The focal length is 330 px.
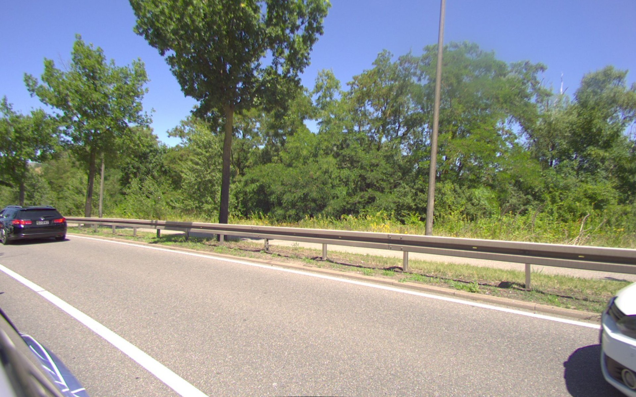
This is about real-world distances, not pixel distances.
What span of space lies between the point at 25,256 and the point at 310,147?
1622 centimetres

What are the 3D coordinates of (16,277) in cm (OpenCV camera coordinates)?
(-596, 156, 665)

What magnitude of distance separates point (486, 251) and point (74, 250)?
1143 centimetres

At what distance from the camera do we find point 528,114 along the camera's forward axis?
1874cm

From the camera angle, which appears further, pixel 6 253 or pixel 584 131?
pixel 584 131

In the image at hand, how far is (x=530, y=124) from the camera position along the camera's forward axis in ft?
66.1

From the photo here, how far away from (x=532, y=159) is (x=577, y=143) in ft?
11.6

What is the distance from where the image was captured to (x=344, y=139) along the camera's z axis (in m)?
21.4

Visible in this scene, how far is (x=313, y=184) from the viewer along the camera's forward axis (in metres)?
20.2

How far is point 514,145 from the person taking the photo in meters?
19.1

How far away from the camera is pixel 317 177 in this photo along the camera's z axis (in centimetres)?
2016

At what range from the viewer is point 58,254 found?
9.53 metres

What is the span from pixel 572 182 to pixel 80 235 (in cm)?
2451

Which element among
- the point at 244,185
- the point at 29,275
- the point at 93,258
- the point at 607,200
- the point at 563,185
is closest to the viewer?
the point at 29,275

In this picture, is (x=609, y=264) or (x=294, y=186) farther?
(x=294, y=186)

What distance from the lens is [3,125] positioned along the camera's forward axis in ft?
75.5

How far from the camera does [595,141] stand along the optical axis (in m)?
18.4

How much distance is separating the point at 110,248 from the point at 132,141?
901 cm

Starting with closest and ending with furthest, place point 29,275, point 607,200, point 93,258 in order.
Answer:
point 29,275, point 93,258, point 607,200

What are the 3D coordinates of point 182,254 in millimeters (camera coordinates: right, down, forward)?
(-3672, 1557, 9289)

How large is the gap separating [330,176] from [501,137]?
1015 centimetres

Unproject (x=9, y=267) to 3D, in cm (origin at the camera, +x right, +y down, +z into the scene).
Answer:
(-711, 160, 774)

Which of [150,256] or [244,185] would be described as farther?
[244,185]
